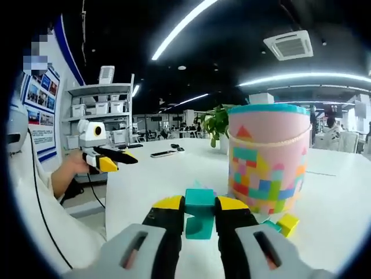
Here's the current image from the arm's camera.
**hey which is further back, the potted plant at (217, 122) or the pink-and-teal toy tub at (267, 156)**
The potted plant.

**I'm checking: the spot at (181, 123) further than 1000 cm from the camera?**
No.

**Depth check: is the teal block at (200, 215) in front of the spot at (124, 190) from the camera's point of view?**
Yes.

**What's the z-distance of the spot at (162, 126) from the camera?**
About 612.7 cm.

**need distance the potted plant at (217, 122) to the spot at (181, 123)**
About 551.1 cm.

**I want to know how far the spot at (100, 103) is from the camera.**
About 168.1 cm.

